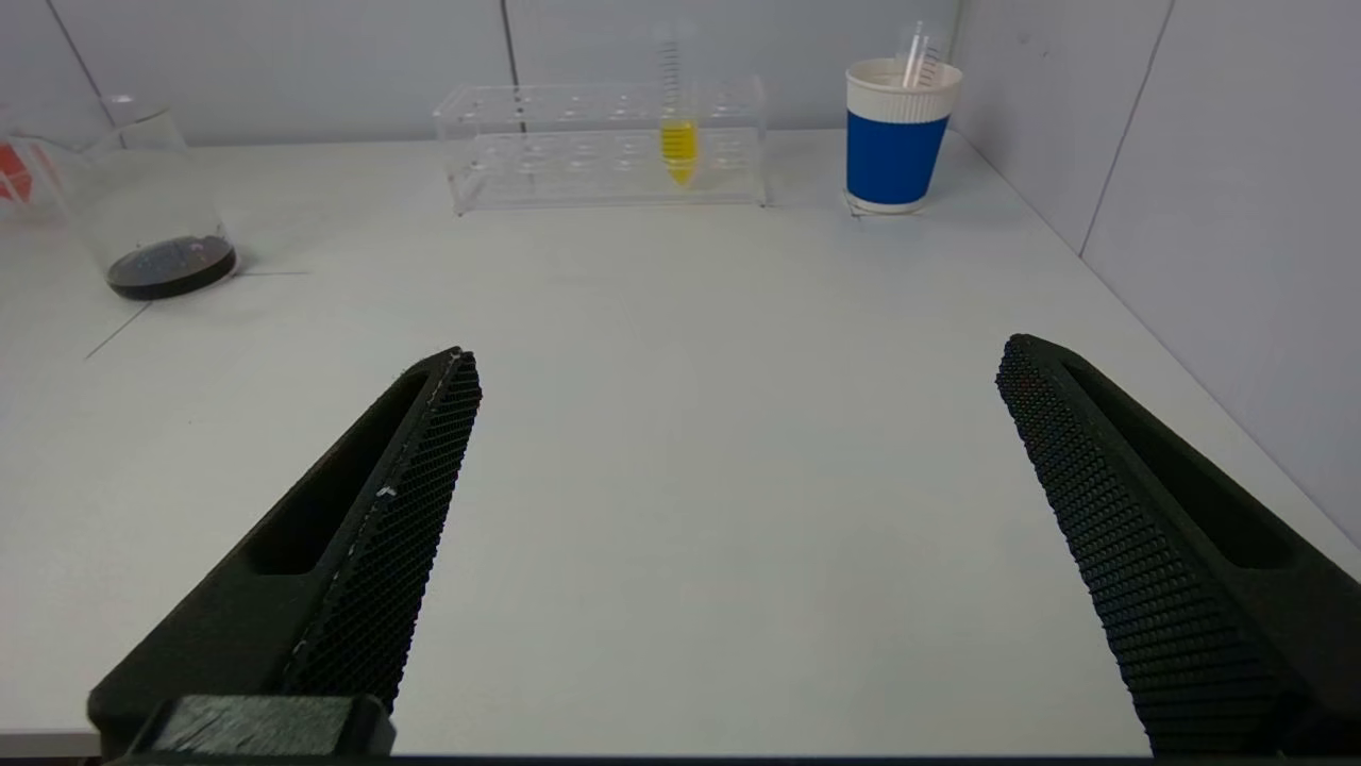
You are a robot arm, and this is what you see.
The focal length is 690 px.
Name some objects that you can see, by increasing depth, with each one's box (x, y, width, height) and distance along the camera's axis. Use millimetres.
- clear plastic beaker: [7, 97, 231, 203], 395 mm
- blue white paper cup: [846, 57, 116, 157], 459 mm
- clear plastic tube: [895, 20, 46, 68], 483 mm
- clear plastic tube: [657, 26, 42, 161], 501 mm
- clear test tube rack: [435, 76, 333, 139], 610 mm

